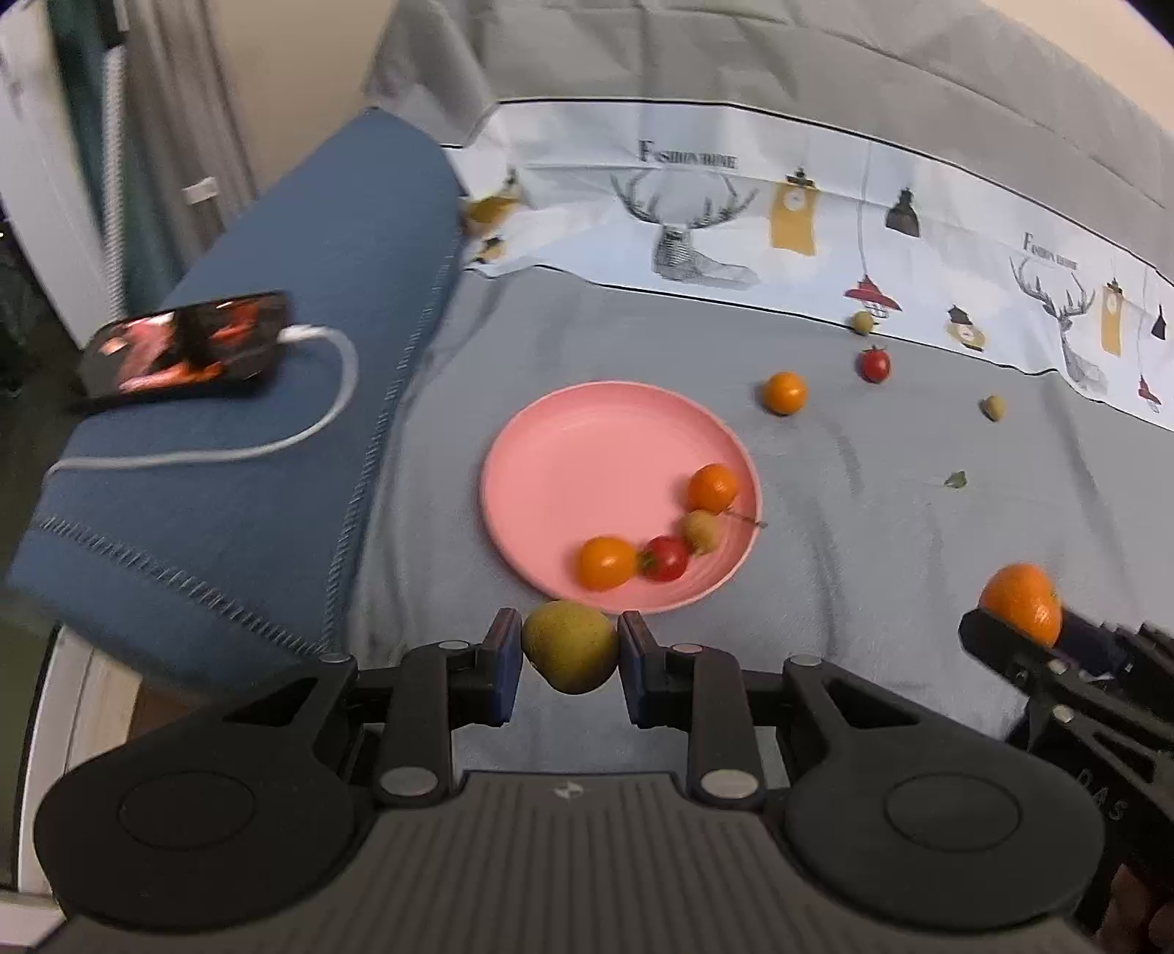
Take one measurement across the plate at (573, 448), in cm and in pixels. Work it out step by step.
Real span: about 20.0 cm
Edge pixels: (484, 459), (751, 531)
Span in the image = sqrt((751 - 484)^2 + (531 - 459)^2) = 277 px
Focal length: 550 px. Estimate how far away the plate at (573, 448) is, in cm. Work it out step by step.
Depth = focal length * real span / span in the image = 550 * 20.0 / 277 = 39.7 cm
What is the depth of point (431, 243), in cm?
48.1
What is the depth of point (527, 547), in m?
0.372
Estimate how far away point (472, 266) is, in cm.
57.4
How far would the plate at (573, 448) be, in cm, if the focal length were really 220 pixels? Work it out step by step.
Depth = focal length * real span / span in the image = 220 * 20.0 / 277 = 15.9 cm
